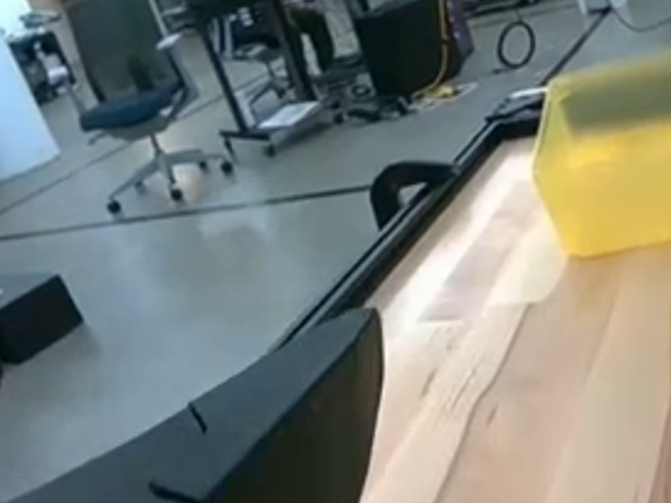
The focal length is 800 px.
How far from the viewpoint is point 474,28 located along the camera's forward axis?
5.771m

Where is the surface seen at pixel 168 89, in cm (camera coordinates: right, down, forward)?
(-88.2, -89.4, 463.1)

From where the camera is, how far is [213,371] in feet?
8.670

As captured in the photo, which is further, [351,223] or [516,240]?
[351,223]

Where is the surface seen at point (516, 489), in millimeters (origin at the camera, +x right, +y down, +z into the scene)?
(79, 104, 346)

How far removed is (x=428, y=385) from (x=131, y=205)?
449.0cm

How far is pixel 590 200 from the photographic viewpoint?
48.9cm

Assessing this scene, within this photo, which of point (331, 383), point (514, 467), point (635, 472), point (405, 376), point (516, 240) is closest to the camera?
point (331, 383)

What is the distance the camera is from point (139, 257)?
391.2 cm

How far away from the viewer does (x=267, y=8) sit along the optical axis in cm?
491.1

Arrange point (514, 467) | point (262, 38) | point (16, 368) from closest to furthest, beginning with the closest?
point (514, 467) < point (16, 368) < point (262, 38)

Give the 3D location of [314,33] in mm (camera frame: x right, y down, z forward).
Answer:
(-117, -1391, 5155)

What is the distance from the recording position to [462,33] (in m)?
5.232

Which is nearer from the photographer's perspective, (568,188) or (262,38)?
(568,188)

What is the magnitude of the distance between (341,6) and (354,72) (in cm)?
55.2

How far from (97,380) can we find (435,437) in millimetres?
2625

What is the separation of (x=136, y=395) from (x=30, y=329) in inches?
31.54

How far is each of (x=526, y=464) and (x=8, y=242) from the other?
492.9 cm

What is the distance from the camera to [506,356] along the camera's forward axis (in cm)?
44.3

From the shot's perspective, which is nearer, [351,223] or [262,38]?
[351,223]

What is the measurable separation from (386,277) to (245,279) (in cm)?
267.3

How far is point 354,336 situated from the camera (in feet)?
0.317

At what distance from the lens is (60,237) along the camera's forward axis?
467.2cm
